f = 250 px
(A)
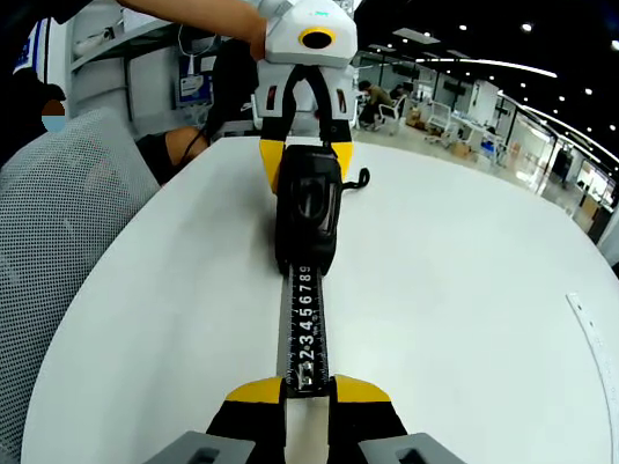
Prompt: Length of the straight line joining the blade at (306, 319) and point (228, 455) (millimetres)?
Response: 101

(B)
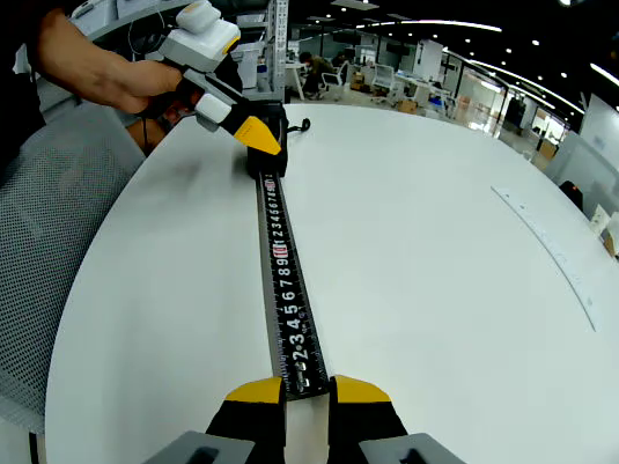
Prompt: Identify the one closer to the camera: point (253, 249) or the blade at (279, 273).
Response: blade at (279, 273)

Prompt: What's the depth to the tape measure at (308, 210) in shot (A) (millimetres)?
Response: 162

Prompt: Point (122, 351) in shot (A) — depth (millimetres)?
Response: 112

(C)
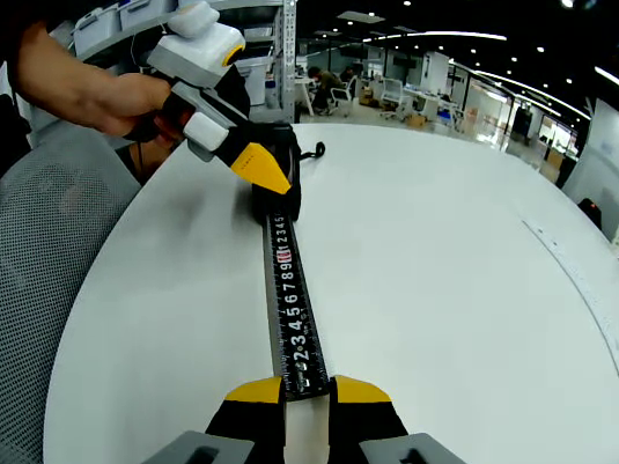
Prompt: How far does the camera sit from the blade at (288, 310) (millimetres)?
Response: 139

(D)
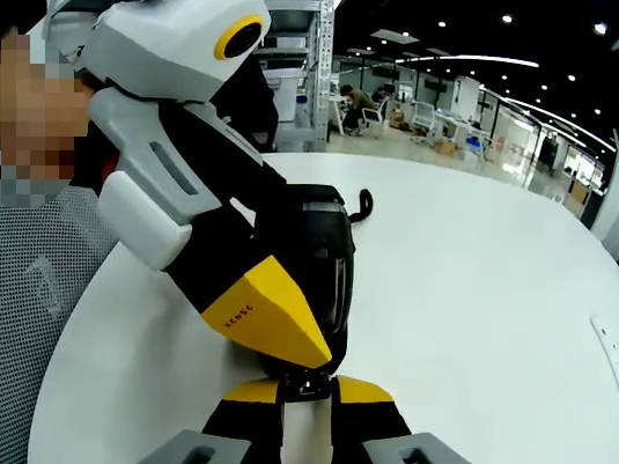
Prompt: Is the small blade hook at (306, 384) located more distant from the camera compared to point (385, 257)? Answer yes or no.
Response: no

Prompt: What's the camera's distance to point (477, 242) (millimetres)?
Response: 245

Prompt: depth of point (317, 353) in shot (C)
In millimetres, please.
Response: 115

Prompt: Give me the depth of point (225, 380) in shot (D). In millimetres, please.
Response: 112

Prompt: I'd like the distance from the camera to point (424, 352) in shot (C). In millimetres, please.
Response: 130

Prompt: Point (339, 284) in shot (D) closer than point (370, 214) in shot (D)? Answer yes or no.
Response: yes

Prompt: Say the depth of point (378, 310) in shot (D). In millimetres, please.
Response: 161

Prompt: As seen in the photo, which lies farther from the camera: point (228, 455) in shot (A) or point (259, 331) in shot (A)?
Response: point (259, 331) in shot (A)

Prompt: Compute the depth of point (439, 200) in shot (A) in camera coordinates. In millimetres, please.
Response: 328

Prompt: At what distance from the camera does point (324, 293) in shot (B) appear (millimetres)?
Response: 161

